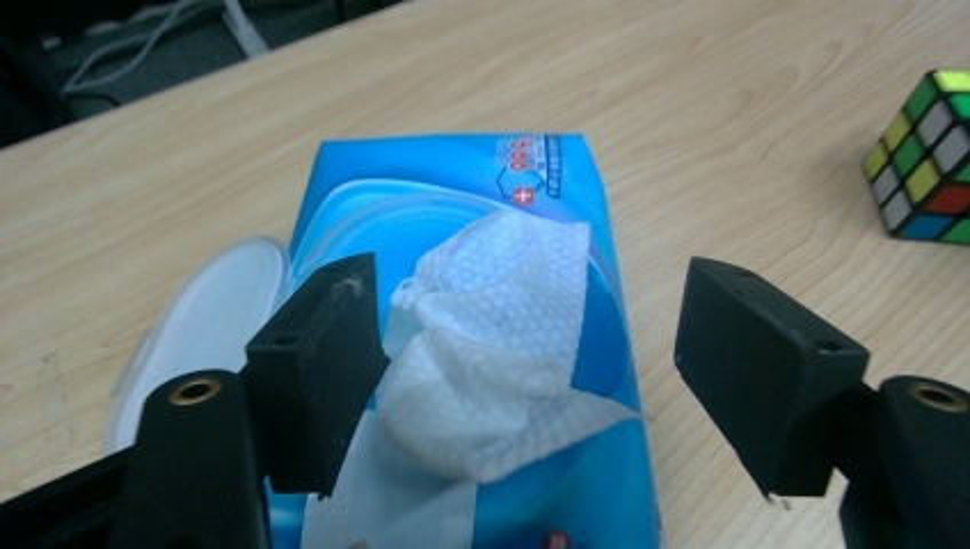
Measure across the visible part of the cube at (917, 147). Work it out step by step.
Real size ≈ 7.0 cm
Endpoints: (917, 88), (917, 239)
Size in pixels = 239 − 88 = 151 px
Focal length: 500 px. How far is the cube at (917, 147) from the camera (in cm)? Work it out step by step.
Distance from the camera = focal length × real size ÷ size in pixels = 500 × 7.0 ÷ 151 = 23.2 cm
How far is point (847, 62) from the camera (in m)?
0.324
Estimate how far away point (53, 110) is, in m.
1.189
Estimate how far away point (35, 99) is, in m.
1.148
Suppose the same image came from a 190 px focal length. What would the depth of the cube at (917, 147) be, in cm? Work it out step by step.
Distance from the camera = focal length × real size ÷ size in pixels = 190 × 7.0 ÷ 151 = 8.8 cm
